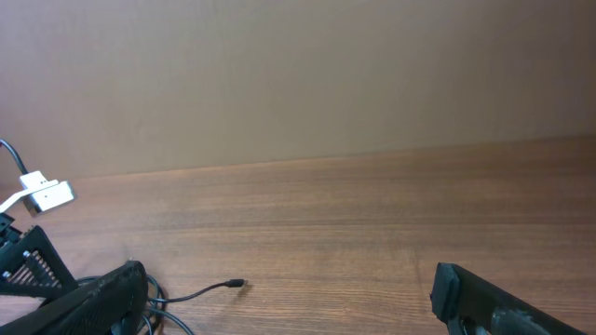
Out of the point at (252, 45) and the point at (591, 185), the one further from the camera is the point at (252, 45).
The point at (594, 79) has a depth from the camera of 49.9 cm.
distance from the point at (553, 265) to the point at (252, 45) is roughly 53.1 cm
